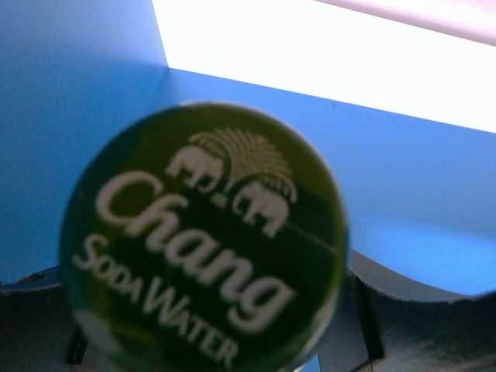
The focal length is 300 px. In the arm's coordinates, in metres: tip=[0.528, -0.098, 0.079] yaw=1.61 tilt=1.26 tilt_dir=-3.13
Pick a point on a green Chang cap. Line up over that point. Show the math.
Green Chang cap: at (204, 242)
Where the gripper would land: (230, 241)
Offset right in the image ≈ -0.011 m
Offset up in the image ≈ -0.025 m
Image right, in the arm's axes = (cos(yaw), sin(yaw)) = (cos(1.61), sin(1.61)) = (-0.039, 0.999)
Image up, in the arm's axes = (-sin(yaw), cos(yaw)) = (-0.999, -0.039)
Move = offset right * image right + offset up * image up = -0.011 * (-0.039, 0.999) + (-0.025) * (-0.999, -0.039) = (0.025, -0.010) m
New position = tip + move = (0.528, -0.098) + (0.025, -0.010) = (0.553, -0.108) m
Length of the move = sqrt(0.025^2 + (-0.010)^2) = 0.027 m
Already lined up (within 0.02 m)? 0.027 >= 0.02, so no
